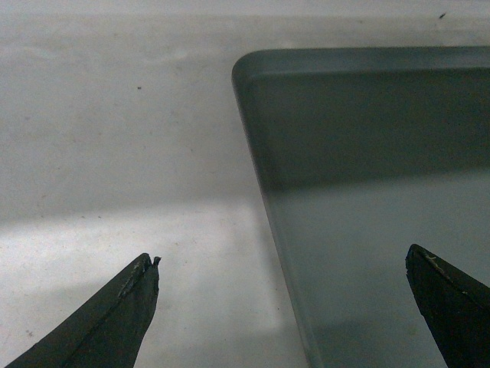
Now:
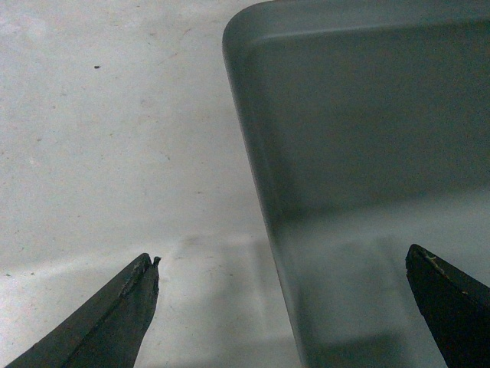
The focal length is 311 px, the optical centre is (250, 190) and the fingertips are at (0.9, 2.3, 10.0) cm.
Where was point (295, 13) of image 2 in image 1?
[283, 59]
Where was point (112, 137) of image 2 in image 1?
[151, 135]
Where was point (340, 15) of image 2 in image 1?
[315, 62]
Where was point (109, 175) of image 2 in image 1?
[149, 159]
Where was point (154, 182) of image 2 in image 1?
[180, 164]
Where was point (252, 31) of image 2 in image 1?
[252, 69]
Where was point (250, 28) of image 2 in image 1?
[251, 67]
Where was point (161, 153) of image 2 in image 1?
[186, 146]
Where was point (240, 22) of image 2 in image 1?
[243, 62]
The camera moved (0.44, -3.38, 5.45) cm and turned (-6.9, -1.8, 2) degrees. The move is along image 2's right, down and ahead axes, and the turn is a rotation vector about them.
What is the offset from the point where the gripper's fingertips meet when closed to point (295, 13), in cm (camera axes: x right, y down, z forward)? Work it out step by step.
Match in image 1: (283, 59)
Lens distortion: small
Corrected for the turn = (283, 59) rotated by (6.9, 1.8, -2) degrees = (290, 10)
Shift in x = 290 - 295 = -5 px, too small to triangulate
Depth ≈ 17.2 cm
Right of the camera = (x - centre x) · depth / focal length = (295 - 250) · 17.2 / 311 = 2.5 cm
Down from the camera = (y - centre y) · depth / focal length = (13 - 190) · 17.2 / 311 = -9.8 cm
From the fingertips = (right, down, depth) - fingertips = (2.5, -9.8, 17.2) - (0.9, 2.3, 10.0) = (1.6, -12.1, 7.2) cm
Between the fingers? no
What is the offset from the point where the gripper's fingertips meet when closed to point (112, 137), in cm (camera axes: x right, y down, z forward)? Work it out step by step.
Match in image 1: (151, 135)
Lens distortion: small
Corrected for the turn = (151, 135) rotated by (6.9, 1.8, -2) degrees = (156, 100)
Shift in x = 156 - 112 = 44 px
Pixels from centre = 156 - 250 = -94 px
Depth = (focal length · move right - pixels from centre · move ahead) / shift = (311 · 0.44 - (-94) · 5.45) / 44 = (136.84 - (-512.3)) / 44 = 649.14 / 44 = 14.8 cm
Right of the camera = (x - centre x) · depth / focal length = (112 - 250) · 14.8 / 311 = -6.6 cm
Down from the camera = (y - centre y) · depth / focal length = (137 - 190) · 14.8 / 311 = -2.5 cm
From the fingertips = (right, down, depth) - fingertips = (-6.6, -2.5, 14.8) - (0.9, 2.3, 10.0) = (-7.5, -4.8, 4.8) cm
Between the fingers? no
